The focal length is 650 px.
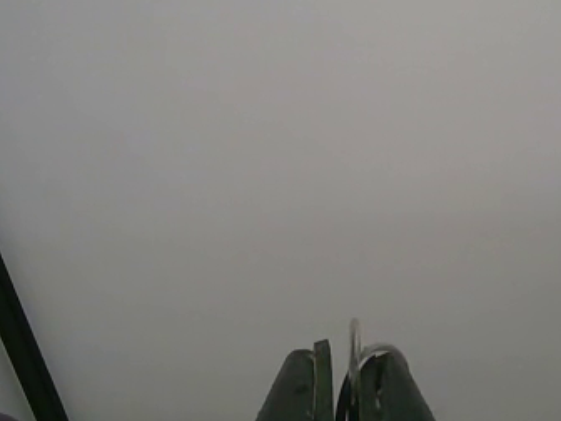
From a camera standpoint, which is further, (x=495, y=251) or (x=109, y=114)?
(x=109, y=114)

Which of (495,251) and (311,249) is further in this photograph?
(311,249)

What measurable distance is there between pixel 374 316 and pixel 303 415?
69.3 cm

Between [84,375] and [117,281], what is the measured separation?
0.20m

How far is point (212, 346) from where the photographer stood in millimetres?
878

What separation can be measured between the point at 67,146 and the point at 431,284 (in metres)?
0.47

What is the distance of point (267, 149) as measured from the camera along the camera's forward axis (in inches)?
28.23

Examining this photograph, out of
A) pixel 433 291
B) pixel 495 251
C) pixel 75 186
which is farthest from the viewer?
pixel 75 186

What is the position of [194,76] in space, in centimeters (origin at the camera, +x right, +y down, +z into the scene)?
(-9.2, -14.7, 71.7)

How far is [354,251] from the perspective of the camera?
2.379ft

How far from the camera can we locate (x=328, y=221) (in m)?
0.72

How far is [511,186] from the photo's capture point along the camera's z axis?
2.025ft

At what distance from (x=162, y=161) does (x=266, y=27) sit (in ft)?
0.71

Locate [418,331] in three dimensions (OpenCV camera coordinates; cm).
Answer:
(15.7, 13.6, 73.6)

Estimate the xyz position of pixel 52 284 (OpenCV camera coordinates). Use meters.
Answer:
(-0.311, 0.101, 0.957)

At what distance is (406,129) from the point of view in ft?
2.10

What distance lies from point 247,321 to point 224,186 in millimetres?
182

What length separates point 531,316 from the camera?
668 millimetres

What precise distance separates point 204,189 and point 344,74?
9.06 inches

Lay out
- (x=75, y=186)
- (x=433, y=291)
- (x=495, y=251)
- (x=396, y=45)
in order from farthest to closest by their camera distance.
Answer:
(x=75, y=186) > (x=433, y=291) > (x=495, y=251) > (x=396, y=45)

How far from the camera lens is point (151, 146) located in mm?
782

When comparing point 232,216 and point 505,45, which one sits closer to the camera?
point 505,45

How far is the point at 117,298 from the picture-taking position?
2.999 feet
